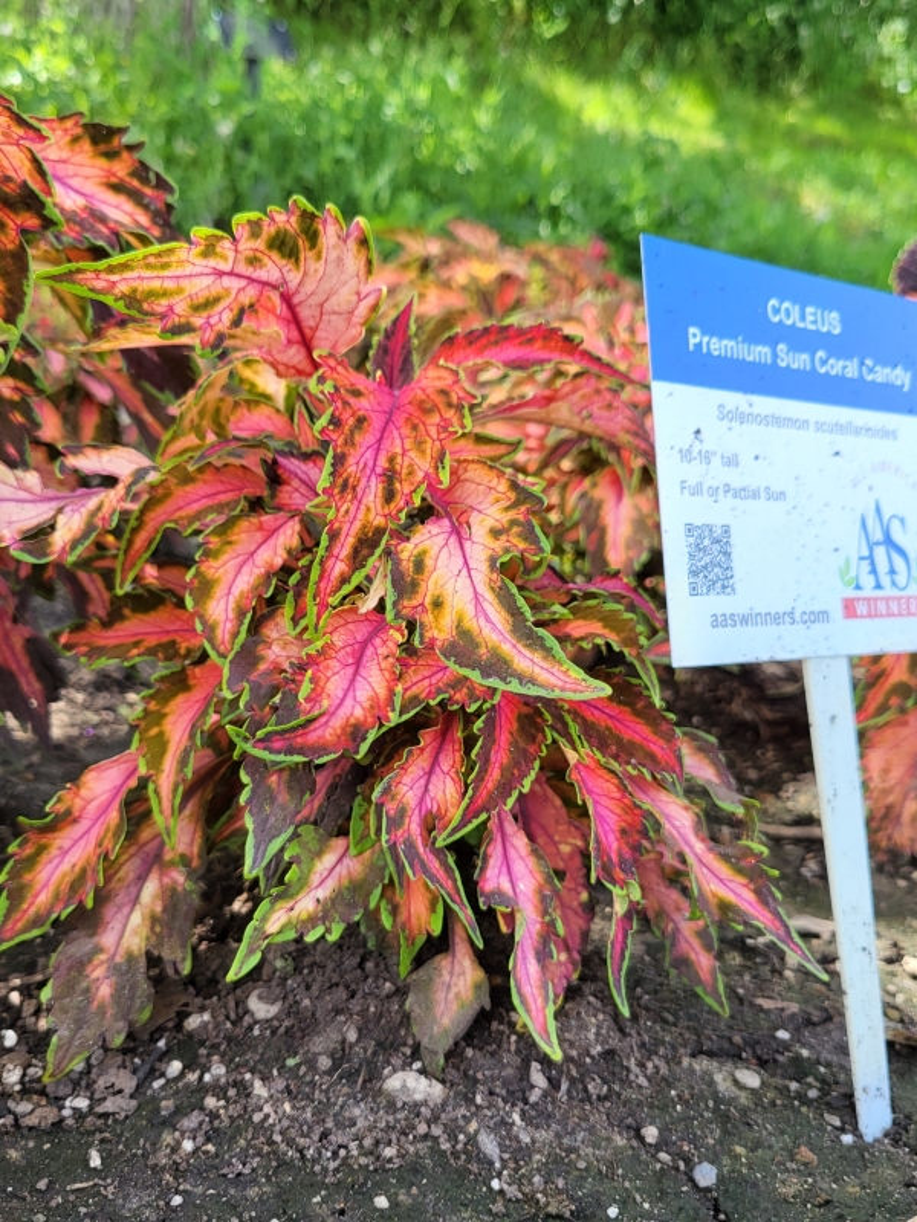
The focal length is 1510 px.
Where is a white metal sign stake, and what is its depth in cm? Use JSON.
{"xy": [848, 883], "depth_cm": 56.1}
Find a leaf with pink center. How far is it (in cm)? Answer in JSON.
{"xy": [248, 286], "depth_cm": 49.5}
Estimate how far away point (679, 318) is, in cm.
53.8
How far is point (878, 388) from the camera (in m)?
0.602
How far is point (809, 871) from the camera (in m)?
0.720
